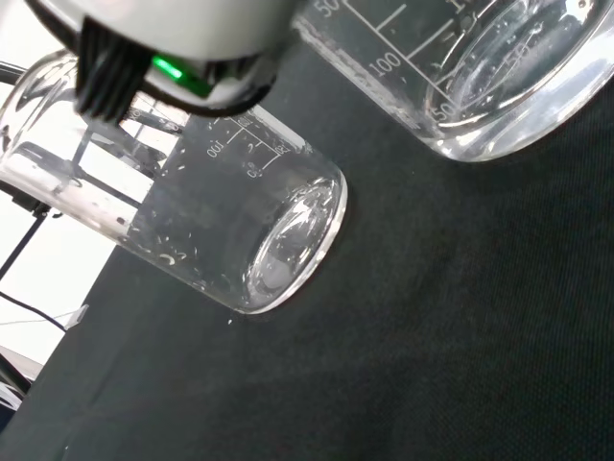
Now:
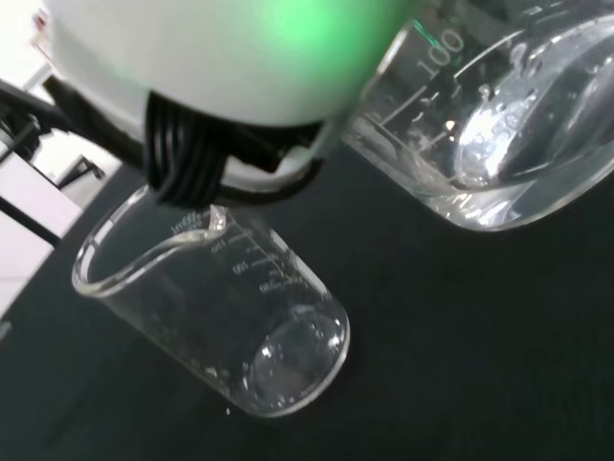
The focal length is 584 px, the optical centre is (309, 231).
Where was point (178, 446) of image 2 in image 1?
[183, 368]
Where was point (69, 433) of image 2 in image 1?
[106, 384]
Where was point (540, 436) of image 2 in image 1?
[572, 220]
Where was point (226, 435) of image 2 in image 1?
[224, 343]
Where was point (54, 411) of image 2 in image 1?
[99, 368]
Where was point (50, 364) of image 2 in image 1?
[104, 327]
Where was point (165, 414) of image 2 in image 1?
[178, 341]
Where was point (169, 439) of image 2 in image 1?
[177, 364]
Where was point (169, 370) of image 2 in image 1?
[187, 297]
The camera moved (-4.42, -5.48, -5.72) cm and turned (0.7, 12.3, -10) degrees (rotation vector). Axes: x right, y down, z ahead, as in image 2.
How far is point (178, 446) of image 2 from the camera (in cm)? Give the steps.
Match in image 1: (183, 368)
Lens distortion: small
With the camera's turn undone = (183, 368) rotated by (-0.7, -12.3, 10) degrees = (18, 349)
Parallax in x = 18 - 178 = -160 px
Pixels from centre = 18 - 309 = -291 px
Depth = (focal length * move right - pixels from centre * move ahead) / parallax = (584 * (-4.42) - (-291) * (-5.72)) / (-160) = (-2581.28 - 1664.52) / (-160) = -4245.8 / (-160) = 26.5 cm
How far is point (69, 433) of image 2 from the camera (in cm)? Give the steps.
Match in image 1: (106, 384)
Lens distortion: small
With the camera's turn undone = (106, 384) rotated by (-0.7, -12.3, 10) degrees = (-77, 356)
Parallax in x = -77 - 69 = -146 px
Pixels from centre = -77 - 309 = -386 px
Depth = (focal length * move right - pixels from centre * move ahead) / parallax = (584 * (-4.42) - (-386) * (-5.72)) / (-146) = (-2581.28 - 2207.92) / (-146) = -4789.2 / (-146) = 32.8 cm
